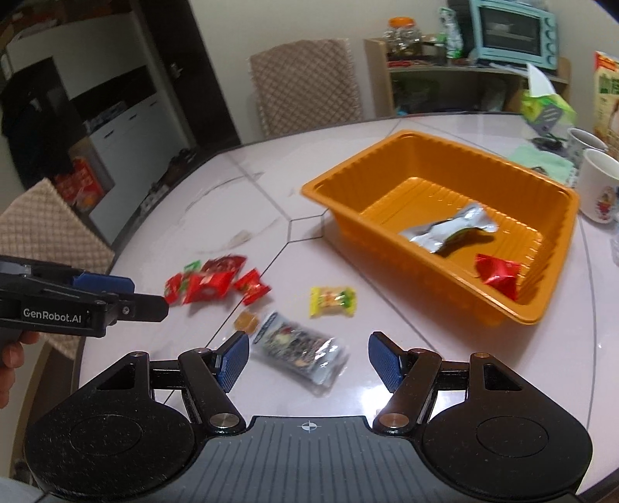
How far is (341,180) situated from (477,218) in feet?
0.543

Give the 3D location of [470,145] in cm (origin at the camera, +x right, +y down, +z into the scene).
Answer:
(30.1, -22.8, 44.5)

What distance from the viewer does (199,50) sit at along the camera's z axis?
213.2 centimetres

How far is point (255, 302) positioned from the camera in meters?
0.312

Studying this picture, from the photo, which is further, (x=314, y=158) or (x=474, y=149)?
(x=314, y=158)

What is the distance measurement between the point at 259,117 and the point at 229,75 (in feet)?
0.937

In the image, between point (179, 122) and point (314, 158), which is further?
point (179, 122)

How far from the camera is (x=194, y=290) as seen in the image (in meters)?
0.310

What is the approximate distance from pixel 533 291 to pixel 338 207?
0.642 feet

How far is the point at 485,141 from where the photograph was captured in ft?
1.466

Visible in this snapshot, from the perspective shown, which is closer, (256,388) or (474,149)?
(256,388)

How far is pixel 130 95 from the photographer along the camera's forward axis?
2026 millimetres

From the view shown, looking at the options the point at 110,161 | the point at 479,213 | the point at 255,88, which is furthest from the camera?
the point at 110,161

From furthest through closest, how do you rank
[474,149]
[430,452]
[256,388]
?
[474,149], [256,388], [430,452]

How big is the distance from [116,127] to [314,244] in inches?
98.06

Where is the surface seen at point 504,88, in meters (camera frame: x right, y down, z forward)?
(0.827, -0.760, 0.835)

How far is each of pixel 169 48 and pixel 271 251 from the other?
3.156 meters

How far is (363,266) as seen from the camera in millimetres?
310

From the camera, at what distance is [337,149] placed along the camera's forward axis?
52.2cm

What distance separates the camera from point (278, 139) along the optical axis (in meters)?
0.631

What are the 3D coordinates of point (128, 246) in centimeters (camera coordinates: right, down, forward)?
(-34.7, -4.0, 47.6)

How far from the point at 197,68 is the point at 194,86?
0.201 metres

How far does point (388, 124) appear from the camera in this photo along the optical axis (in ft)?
1.861
